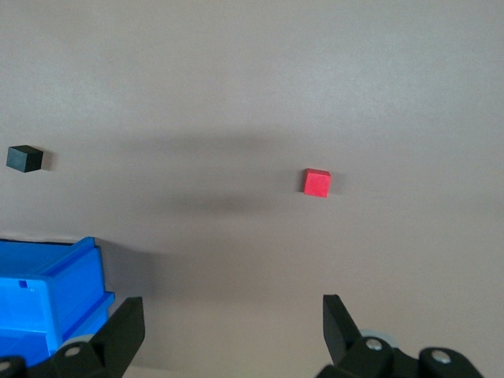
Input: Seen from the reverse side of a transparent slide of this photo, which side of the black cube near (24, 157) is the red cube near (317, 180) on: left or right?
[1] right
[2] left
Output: 2
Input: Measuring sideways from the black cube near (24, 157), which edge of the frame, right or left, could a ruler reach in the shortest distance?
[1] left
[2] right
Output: 1
